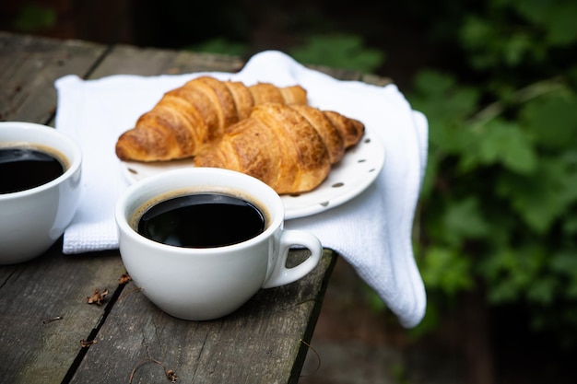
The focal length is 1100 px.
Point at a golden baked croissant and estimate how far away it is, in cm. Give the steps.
Pixel: (197, 117)
Edges: (116, 148), (299, 86)
Size in pixels = √((299 - 116)² + (148 - 86)²) = 193 px
Physical size ≈ 14.1 cm
Distance from the camera = focal length × physical size / size in pixels = 1100 × 14.1 / 193 = 80.4 cm
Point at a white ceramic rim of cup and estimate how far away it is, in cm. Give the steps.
Pixel: (189, 174)
Edges: (115, 207), (283, 207)
Size in pixels = 283 - 115 = 168 px
Physical size ≈ 10.1 cm
Distance from the camera = focal length × physical size / size in pixels = 1100 × 10.1 / 168 = 66.1 cm
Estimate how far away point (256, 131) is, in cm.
77.1
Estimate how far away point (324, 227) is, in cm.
73.7
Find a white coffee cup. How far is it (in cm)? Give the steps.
Pixel: (217, 265)
Edges: (119, 239), (320, 256)
Size in pixels = √((320 - 119)² + (256 - 239)²) = 202 px
Physical size ≈ 11.8 cm
Distance from the camera = focal length × physical size / size in pixels = 1100 × 11.8 / 202 = 64.3 cm
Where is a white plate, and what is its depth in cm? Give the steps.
Pixel: (317, 198)
Edges: (127, 178), (378, 174)
Size in pixels = √((378 - 127)² + (178 - 174)²) = 251 px
Physical size ≈ 17.6 cm
Distance from the camera = focal length × physical size / size in pixels = 1100 × 17.6 / 251 = 77.1 cm
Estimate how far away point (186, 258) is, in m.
0.624
